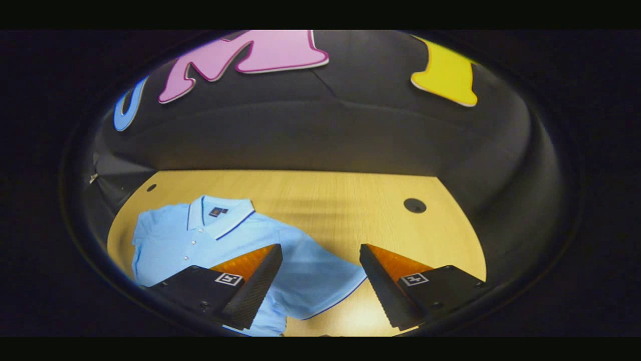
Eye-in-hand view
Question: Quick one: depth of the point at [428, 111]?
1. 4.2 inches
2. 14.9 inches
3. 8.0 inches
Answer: 3.

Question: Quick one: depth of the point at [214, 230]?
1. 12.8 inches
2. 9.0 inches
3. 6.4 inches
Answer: 2.

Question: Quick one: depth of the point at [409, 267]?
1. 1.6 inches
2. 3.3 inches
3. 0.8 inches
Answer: 2.

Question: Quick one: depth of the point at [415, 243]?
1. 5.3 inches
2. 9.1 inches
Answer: 2.

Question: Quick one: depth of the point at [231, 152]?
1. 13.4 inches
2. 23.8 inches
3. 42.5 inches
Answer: 1.

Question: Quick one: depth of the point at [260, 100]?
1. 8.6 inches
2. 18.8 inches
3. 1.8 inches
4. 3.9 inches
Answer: 1.

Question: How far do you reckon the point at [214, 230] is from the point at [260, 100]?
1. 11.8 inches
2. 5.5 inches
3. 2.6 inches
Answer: 1.

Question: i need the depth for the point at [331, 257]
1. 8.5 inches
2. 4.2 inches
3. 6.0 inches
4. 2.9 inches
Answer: 1.

